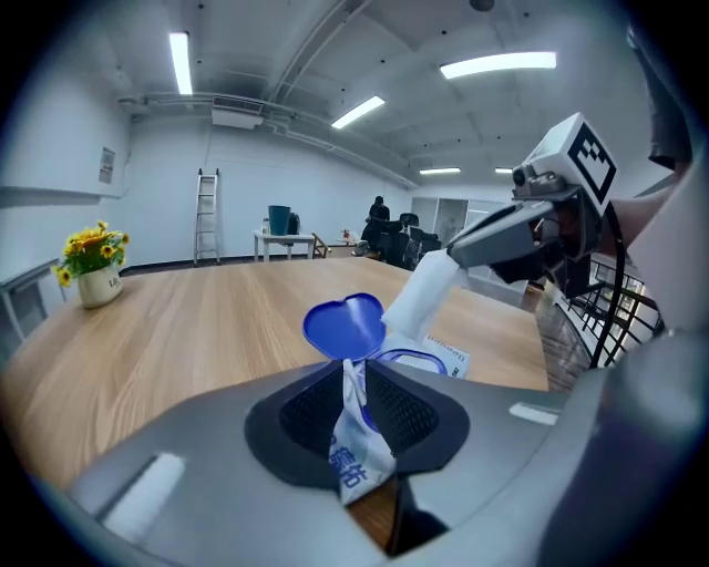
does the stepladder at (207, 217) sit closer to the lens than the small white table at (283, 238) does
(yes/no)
No
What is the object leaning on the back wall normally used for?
It is used for climbing up to reach high places.
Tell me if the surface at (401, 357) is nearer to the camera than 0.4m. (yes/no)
Yes
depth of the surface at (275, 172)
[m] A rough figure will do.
3.1
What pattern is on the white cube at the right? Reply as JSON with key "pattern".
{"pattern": "black and white square marker"}
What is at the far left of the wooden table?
It is a white pot of yellow flowers.
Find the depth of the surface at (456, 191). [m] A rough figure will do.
4.7
